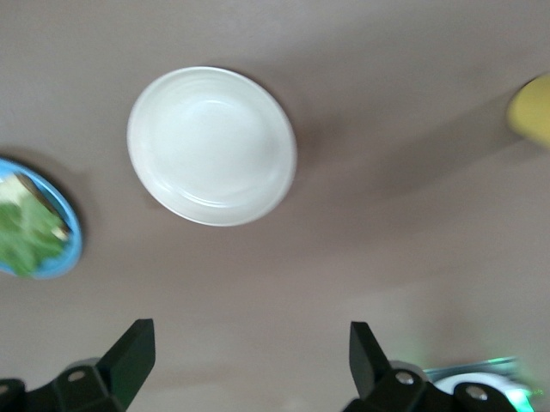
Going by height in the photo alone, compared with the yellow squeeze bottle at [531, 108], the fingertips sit lower.
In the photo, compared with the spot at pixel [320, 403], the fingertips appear higher.
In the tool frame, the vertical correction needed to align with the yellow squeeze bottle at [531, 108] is 0.140 metres up.
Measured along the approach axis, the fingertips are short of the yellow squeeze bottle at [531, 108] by 0.189 metres.
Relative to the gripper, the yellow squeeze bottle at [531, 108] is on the right.
